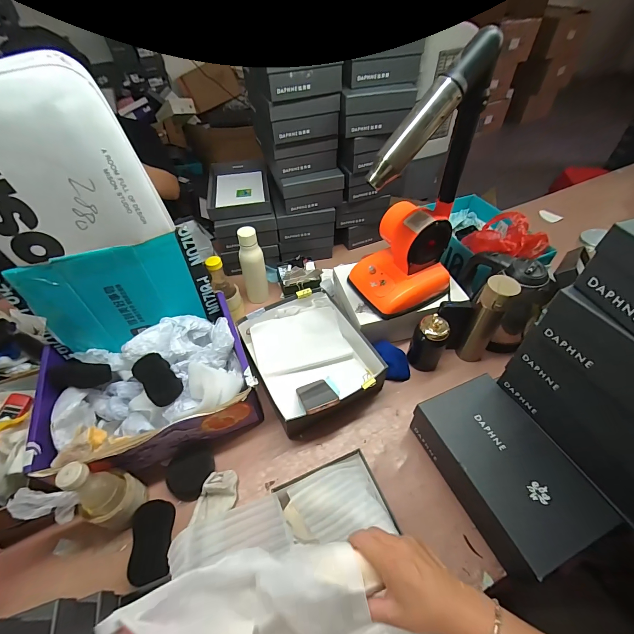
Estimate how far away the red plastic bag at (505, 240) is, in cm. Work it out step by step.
Opposite edges: (462, 238), (548, 247)
Real size ≈ 23.2 cm
Size in the image = √((548 − 462)² + (247 − 238)²) = 86 px
Focal length ≈ 320 px
Depth = focal length × real size / size in the image = 320 × 23.2 / 86 = 86.3 cm
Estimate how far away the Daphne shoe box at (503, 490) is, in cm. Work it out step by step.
Opposite edges: (450, 388), (571, 557)
Real size ≈ 39.0 cm
Size in the image = √((571 − 450)² + (557 − 388)²) = 208 px
Depth = focal length × real size / size in the image = 320 × 39.0 / 208 = 60.0 cm
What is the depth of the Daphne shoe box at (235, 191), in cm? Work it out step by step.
Opposite edges: (207, 193), (269, 192)
Real size ≈ 20.1 cm
Size in the image = √((269 − 207)² + (193 − 192)²) = 62 px
Depth = focal length × real size / size in the image = 320 × 20.1 / 62 = 103.7 cm
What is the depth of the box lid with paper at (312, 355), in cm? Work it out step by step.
Opposite edges: (282, 300), (342, 409)
Real size ≈ 30.8 cm
Size in the image = √((342 − 282)² + (409 − 300)²) = 124 px
Depth = focal length × real size / size in the image = 320 × 30.8 / 124 = 79.5 cm
